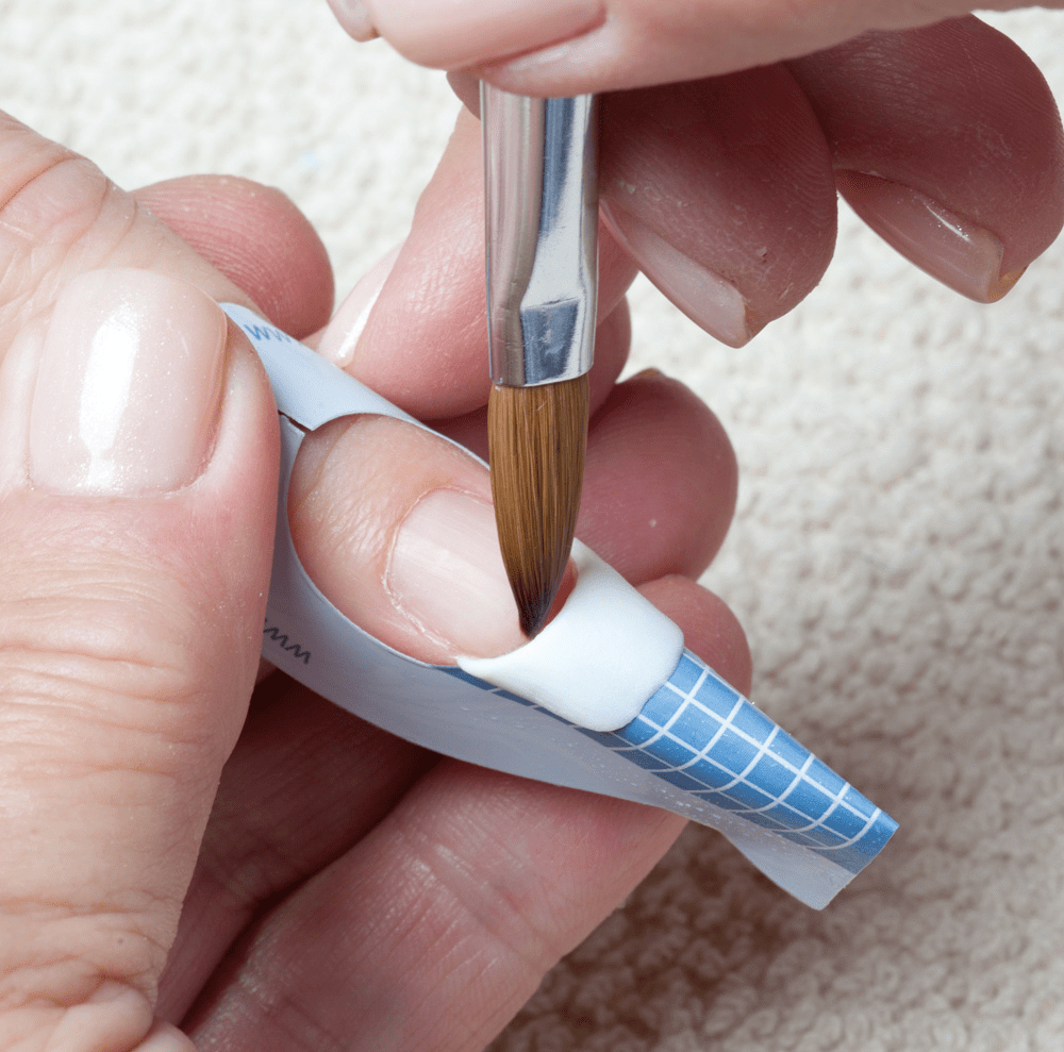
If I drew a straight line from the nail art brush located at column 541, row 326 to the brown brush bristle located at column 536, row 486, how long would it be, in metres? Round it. 0.01 m
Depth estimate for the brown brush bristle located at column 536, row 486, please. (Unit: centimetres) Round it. 12 cm
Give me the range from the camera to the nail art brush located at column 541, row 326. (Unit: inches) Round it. 5 in
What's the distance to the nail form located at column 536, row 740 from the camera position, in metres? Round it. 0.15 m
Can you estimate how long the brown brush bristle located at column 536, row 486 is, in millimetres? 16 mm
